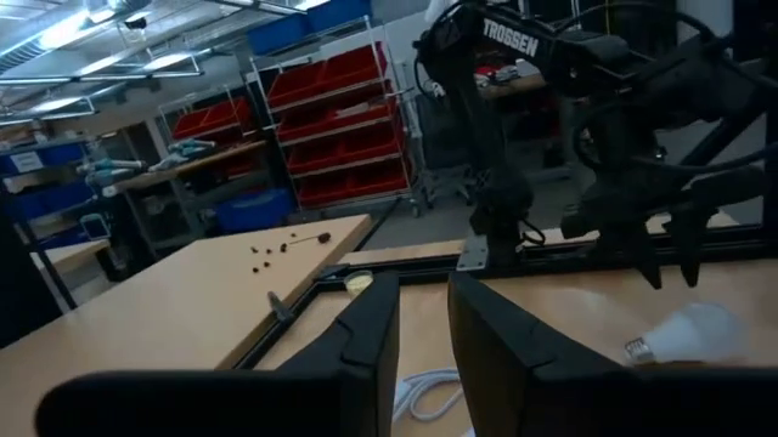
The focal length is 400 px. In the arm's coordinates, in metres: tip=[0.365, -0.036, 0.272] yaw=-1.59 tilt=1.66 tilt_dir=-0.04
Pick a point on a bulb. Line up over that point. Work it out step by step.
Bulb: pixel (700, 334)
Going straight down, the gripper lands: below the image
Error right in the image: about 0.253 m
Error up in the image: about 0.239 m
Image right, in the arm's axes = (cos(yaw), sin(yaw)) = (cos(-1.59), sin(-1.59)) = (-0.019, -1.000)
Image up, in the arm's axes = (-sin(yaw), cos(yaw)) = (1.000, -0.019)
Move = error right * image right + error up * image up = 0.253 * (-0.019, -1.000) + 0.239 * (1.000, -0.019) = (0.234, -0.258) m
Target = tip + move = (0.365, -0.036) + (0.234, -0.258) = (0.599, -0.294) m
Distance to move = sqrt(0.234^2 + (-0.258)^2) = 0.348 m
Lined up before the move (within 0.02 m)? 0.348 >= 0.02, so no
